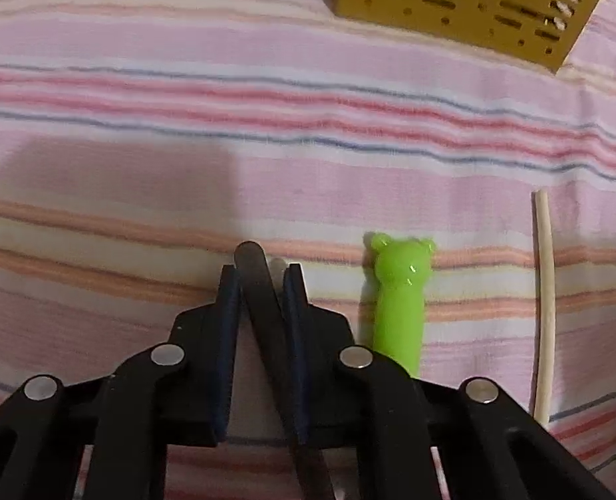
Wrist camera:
The depth gap between the green bear-topped fork located at (x=400, y=300) and the farther spot at pixel (x=360, y=24) is 6.4 cm.
As far as I can tell, the black-handled utensil located at (x=261, y=280) is 12.8 cm from the camera.
Comparing the spot at pixel (x=438, y=114) and the pale chopstick located at (x=545, y=300), the smaller distance from the camera belongs to the pale chopstick located at (x=545, y=300).
